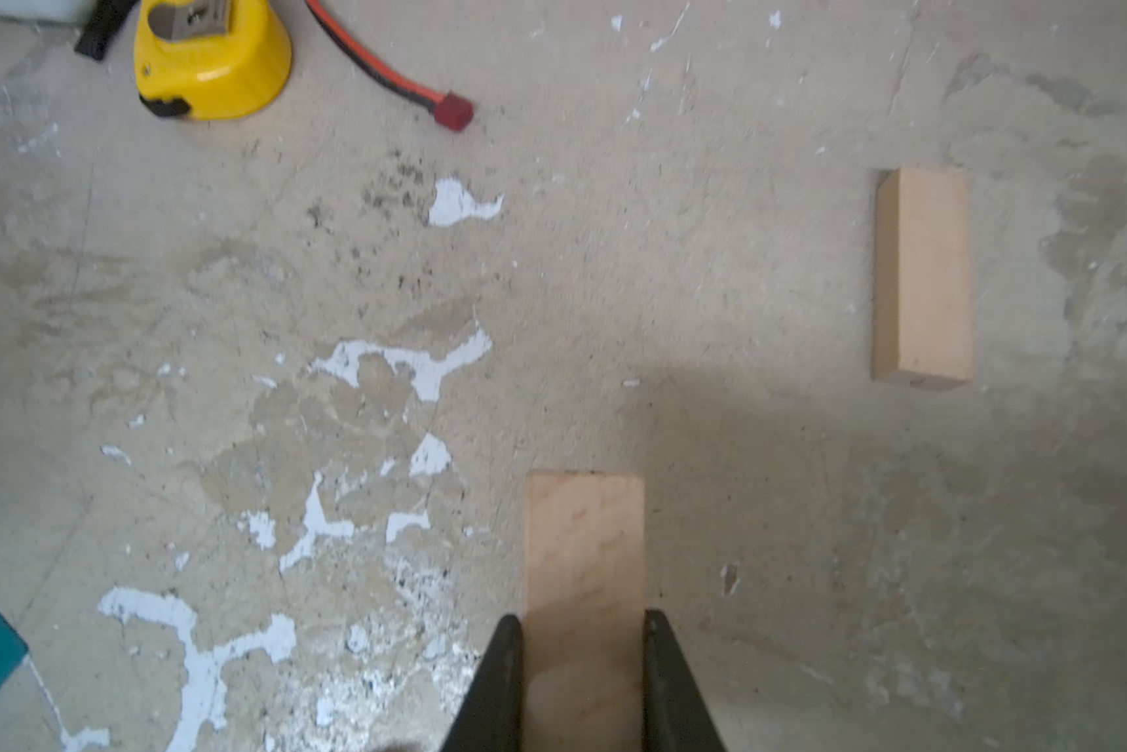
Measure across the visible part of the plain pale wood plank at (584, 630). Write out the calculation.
Physical size: about 2.2 cm
Endpoints: (523, 629), (642, 631)
Size in the image = sqrt((642 - 523)^2 + (631 - 629)^2) = 119 px
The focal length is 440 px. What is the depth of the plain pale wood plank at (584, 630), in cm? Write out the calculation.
Depth = focal length * physical size / size in the image = 440 * 2.2 / 119 = 8.1 cm
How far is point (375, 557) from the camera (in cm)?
15.4
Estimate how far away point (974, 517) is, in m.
0.15
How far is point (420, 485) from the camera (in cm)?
15.9
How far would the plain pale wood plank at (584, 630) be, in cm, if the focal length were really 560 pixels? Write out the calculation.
Depth = focal length * physical size / size in the image = 560 * 2.2 / 119 = 10.4 cm
